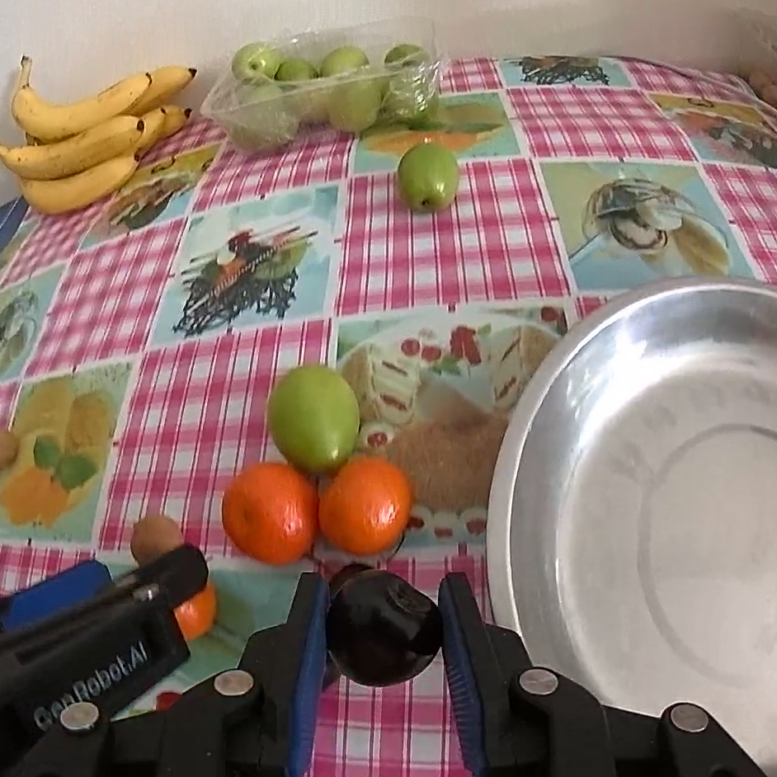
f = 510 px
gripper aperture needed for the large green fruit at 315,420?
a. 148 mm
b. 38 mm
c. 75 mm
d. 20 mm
b
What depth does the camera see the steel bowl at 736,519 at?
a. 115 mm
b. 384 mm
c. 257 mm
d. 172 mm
d
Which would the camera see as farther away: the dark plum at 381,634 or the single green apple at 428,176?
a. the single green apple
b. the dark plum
a
